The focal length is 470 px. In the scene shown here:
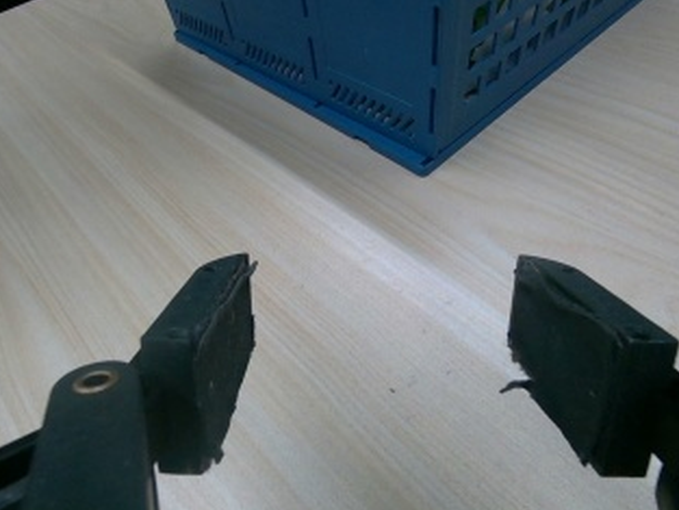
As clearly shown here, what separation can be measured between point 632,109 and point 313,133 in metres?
0.176

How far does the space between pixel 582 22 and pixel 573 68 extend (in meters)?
0.026

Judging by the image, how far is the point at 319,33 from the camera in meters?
0.242

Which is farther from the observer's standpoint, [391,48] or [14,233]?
[14,233]

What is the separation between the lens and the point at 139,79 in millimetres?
337

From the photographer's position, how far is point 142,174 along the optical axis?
0.268m

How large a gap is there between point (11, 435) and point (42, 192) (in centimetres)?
14.6

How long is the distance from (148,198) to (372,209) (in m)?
0.122

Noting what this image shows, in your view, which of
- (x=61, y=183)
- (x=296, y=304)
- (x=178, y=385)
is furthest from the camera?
(x=61, y=183)

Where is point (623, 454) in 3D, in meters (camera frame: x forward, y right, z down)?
(0.072, 0.044, 0.031)

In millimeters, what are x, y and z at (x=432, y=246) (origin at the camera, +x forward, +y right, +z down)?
(213, 42, -4)

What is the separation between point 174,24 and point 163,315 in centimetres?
35.4

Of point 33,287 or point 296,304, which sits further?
point 33,287

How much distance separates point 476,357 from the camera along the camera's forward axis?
17.7 centimetres

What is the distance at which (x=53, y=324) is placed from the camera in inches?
8.26

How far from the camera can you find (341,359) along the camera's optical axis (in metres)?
0.183

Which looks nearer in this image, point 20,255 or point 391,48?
point 391,48

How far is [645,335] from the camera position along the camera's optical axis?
0.221ft

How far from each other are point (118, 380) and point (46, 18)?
19.27 inches

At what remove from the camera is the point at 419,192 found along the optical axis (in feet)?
0.770

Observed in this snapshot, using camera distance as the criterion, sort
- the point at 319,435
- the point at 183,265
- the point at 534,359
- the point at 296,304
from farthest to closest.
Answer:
the point at 183,265 → the point at 296,304 → the point at 319,435 → the point at 534,359

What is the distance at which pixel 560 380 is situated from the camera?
0.082 metres

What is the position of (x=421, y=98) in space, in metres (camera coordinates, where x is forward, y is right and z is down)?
(0.218, 0.038, -0.072)
